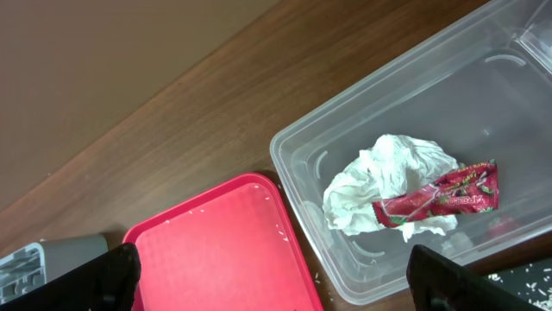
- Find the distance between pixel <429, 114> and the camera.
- approximately 346 mm
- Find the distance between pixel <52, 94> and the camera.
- approximately 426 mm
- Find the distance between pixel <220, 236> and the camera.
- approximately 419 mm
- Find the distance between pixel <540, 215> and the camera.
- approximately 291 mm
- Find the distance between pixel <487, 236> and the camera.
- approximately 302 mm
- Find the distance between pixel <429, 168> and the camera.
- approximately 313 mm
